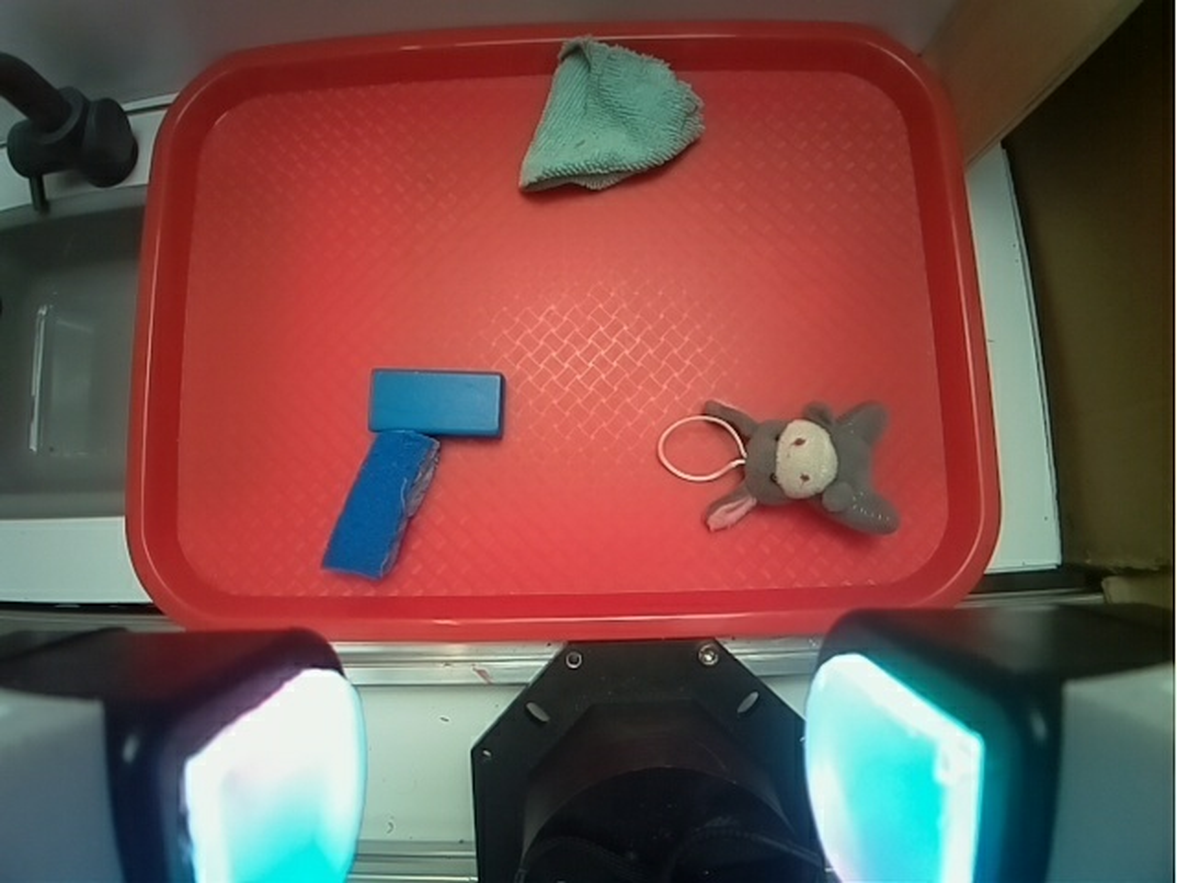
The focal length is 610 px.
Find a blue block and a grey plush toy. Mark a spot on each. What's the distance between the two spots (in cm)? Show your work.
Blue block: pixel (438, 403), depth ≈ 29.2 cm
Grey plush toy: pixel (808, 464), depth ≈ 26.8 cm
Gap across the image ≈ 17.1 cm
Depth gap = 29.2 − 26.8 = 2.4 cm
Distance = √(gap across the image² + depth gap²) = √(17.1² + 2.4²) = 17.3 cm
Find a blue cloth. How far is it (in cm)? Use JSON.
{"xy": [611, 116], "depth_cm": 30.4}
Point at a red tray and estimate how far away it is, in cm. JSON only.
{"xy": [203, 333], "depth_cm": 30.9}
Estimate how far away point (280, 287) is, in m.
0.31
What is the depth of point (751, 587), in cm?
28.8
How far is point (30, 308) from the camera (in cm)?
33.1
